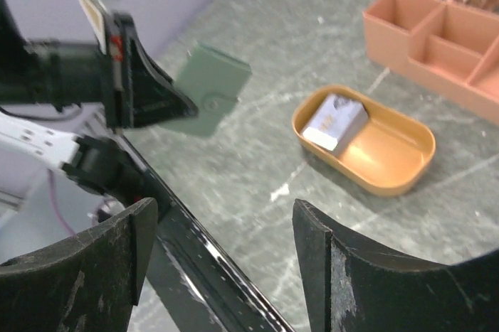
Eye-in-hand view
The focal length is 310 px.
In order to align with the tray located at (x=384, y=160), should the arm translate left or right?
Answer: right
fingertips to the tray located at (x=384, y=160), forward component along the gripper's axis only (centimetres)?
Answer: 20.1
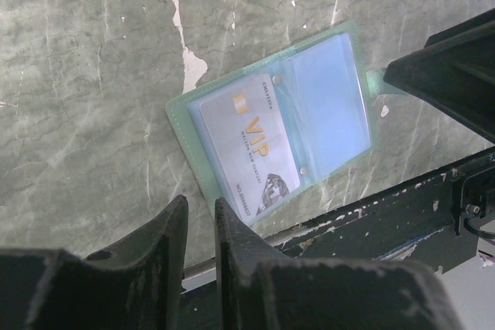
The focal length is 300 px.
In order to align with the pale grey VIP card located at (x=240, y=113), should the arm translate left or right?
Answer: right
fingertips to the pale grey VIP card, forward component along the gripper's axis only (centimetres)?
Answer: 6.4
